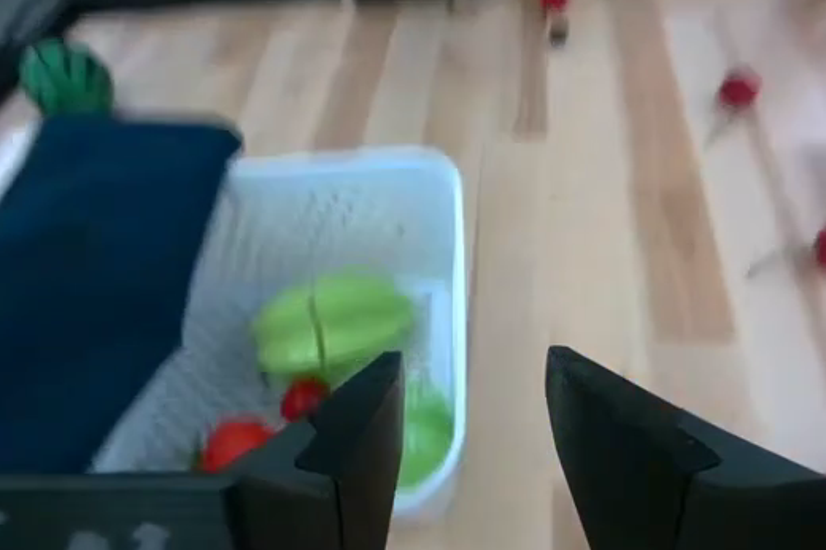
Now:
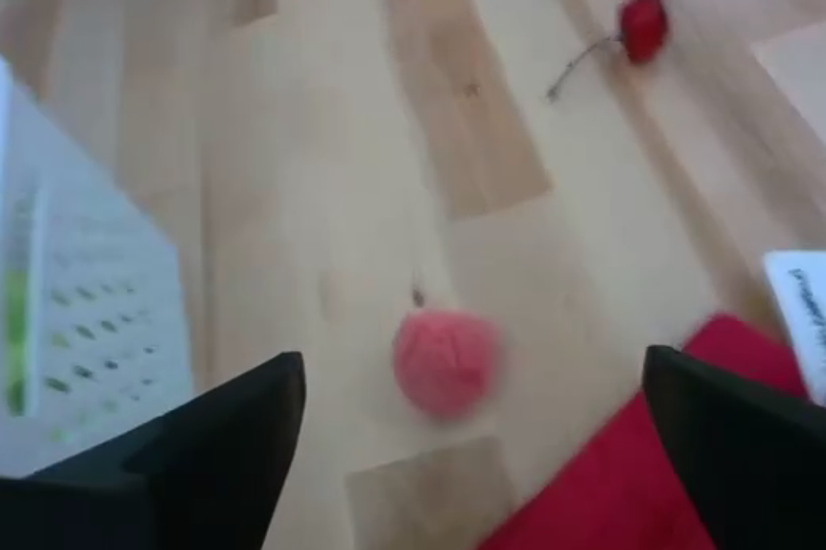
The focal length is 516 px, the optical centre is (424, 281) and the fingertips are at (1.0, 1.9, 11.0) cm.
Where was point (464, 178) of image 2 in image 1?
[671, 313]
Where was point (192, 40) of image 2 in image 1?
[479, 139]
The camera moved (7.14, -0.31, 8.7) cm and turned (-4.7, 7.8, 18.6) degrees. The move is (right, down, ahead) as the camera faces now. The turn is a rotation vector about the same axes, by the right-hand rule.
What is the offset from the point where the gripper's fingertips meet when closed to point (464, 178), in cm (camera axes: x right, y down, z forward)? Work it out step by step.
Match in image 1: (671, 313)
Lens distortion: small
Corrected for the turn = (671, 313) rotated by (4.7, -7.8, -18.6) degrees = (582, 205)
Disparity in x = 582 - 464 = 118 px
Pixels from centre = 582 - 424 = 158 px
Depth = (focal length * move right - pixels from centre * move ahead) / disparity = (516 * 7.14 - 158 * 8.7) / 118 = (3684.24 - 1374.6) / 118 = 2309.64 / 118 = 19.6 cm
Right of the camera = (x - centre x) * depth / focal length = (464 - 424) * 19.6 / 516 = 1.5 cm
Down from the camera = (y - centre y) * depth / focal length = (178 - 281) * 19.6 / 516 = -3.9 cm
From the fingertips = (right, down, depth) - fingertips = (1.5, -3.9, 19.6) - (1.0, 1.9, 11.0) = (0.5, -5.8, 8.6) cm
Between the fingers? no
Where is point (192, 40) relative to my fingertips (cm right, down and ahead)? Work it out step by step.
Match in image 1: (479, 139)
Lens distortion: small
Corrected for the turn = (479, 139) rotated by (4.7, -7.8, -18.6) degrees = (354, 94)
Disparity in x = 354 - 192 = 162 px
Pixels from centre = 354 - 424 = -70 px
Depth = (focal length * move right - pixels from centre * move ahead) / disparity = (516 * 7.14 - (-70) * 8.7) / 162 = (3684.24 - (-609)) / 162 = 4293.24 / 162 = 26.5 cm
Right of the camera = (x - centre x) * depth / focal length = (192 - 424) * 26.5 / 516 = -11.9 cm
Down from the camera = (y - centre y) * depth / focal length = (40 - 281) * 26.5 / 516 = -12.4 cm
From the fingertips = (right, down, depth) - fingertips = (-11.9, -12.4, 26.5) - (1.0, 1.9, 11.0) = (-12.9, -14.3, 15.5) cm
Between the fingers? no
